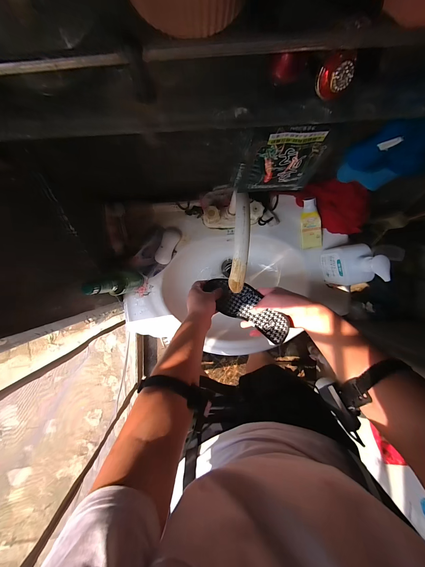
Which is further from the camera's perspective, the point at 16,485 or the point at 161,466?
the point at 16,485

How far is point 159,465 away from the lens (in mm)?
285

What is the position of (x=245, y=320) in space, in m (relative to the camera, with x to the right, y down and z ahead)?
(0.078, 0.086, 0.545)

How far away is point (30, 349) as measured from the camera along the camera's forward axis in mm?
1415

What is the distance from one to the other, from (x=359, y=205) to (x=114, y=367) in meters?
1.417

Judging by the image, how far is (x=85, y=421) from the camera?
143.9cm

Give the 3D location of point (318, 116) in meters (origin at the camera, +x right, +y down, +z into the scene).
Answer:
(0.056, -0.089, 0.125)

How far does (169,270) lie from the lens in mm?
596

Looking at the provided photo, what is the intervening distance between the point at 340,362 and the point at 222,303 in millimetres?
294

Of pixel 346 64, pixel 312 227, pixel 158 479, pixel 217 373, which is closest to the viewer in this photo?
pixel 346 64

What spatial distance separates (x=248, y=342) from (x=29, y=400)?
1.576 m

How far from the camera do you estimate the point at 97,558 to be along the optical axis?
19.1cm

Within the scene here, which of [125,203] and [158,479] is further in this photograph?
[125,203]

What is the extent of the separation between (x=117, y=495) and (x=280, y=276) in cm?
57.3

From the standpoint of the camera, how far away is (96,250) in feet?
1.751

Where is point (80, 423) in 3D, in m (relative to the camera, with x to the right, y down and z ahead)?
(-0.813, 0.862, 1.442)

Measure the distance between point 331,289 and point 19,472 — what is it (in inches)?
83.02

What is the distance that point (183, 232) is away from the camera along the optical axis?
58.3 cm

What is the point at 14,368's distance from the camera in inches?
53.71

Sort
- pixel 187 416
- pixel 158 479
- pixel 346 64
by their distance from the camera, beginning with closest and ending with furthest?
pixel 346 64
pixel 158 479
pixel 187 416

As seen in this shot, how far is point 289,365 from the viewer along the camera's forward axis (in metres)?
1.289

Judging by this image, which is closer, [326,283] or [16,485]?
[326,283]

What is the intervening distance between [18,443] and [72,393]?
497 mm
